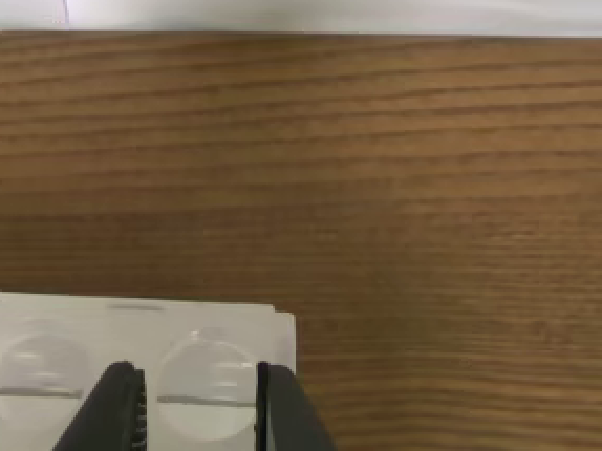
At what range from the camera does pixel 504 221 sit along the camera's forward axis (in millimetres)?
253

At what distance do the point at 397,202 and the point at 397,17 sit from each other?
2.96 inches

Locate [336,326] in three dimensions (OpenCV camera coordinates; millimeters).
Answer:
(11, 32, 228)

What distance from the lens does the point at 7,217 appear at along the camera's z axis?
0.728 feet

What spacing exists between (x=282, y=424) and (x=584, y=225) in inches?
7.98

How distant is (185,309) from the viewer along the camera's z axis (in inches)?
4.79

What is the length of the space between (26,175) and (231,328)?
0.141 meters

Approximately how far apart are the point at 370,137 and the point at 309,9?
55mm

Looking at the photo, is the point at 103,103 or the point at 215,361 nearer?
the point at 215,361

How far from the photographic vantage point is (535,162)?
0.265 m

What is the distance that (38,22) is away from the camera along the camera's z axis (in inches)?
9.85

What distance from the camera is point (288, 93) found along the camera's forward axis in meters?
0.262

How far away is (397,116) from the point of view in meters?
0.265

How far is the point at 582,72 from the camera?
286 mm

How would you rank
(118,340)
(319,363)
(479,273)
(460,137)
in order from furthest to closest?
(460,137), (479,273), (319,363), (118,340)

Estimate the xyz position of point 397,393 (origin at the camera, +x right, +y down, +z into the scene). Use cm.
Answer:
(2.9, 5.2, 22.2)

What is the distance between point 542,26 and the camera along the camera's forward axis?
0.930 feet

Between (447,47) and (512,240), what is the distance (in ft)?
0.274

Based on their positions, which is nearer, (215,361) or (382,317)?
(215,361)

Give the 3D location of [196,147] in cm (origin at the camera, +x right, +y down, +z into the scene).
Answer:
(-3.8, -2.8, 24.6)

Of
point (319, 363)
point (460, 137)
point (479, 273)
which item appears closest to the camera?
point (319, 363)

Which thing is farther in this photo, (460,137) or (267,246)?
(460,137)

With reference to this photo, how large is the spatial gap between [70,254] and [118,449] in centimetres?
15.6
